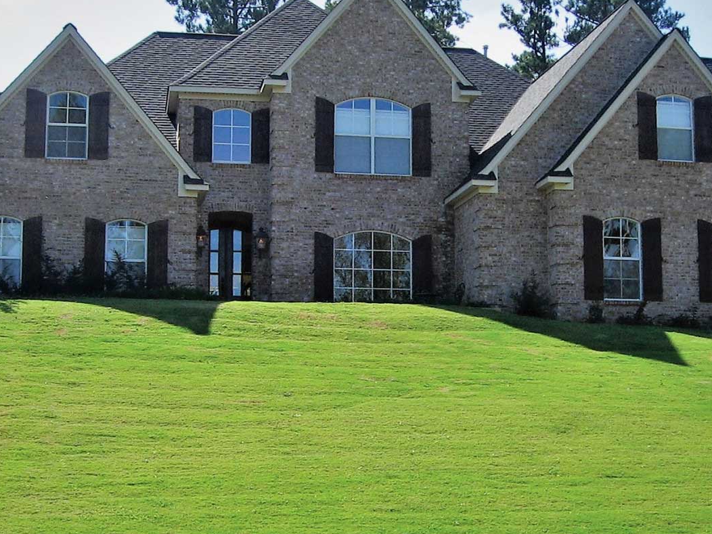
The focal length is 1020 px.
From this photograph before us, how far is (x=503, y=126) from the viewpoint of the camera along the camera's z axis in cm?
2929

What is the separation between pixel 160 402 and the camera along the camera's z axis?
575 inches

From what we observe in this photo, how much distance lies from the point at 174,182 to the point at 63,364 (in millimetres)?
9972

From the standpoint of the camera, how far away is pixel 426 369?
56.6 feet

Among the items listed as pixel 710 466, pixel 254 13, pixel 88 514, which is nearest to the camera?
pixel 88 514

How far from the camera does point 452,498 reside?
11404mm

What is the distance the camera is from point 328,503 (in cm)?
1111

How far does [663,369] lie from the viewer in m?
18.5

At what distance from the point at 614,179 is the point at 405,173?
5.48 m

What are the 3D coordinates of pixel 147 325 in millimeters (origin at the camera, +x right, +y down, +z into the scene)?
(-3976, 1119, 19610)

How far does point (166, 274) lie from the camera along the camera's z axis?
25.2 metres

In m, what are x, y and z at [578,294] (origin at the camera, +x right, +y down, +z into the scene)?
(5.53, 0.67, 25.06)

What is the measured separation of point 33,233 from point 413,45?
10953 mm

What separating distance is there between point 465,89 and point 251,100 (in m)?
5.78

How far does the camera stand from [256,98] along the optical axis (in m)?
27.6

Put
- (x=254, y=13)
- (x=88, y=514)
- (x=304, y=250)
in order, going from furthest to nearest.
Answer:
(x=254, y=13), (x=304, y=250), (x=88, y=514)

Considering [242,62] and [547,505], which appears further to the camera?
[242,62]

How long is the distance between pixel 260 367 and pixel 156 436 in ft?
12.9

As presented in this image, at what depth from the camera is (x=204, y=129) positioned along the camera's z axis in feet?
90.2

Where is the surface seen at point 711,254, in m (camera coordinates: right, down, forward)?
(9.19, -0.34, 25.93)

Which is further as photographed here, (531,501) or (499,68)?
(499,68)

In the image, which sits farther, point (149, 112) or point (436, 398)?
point (149, 112)

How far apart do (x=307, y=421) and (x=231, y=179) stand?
14.3 metres
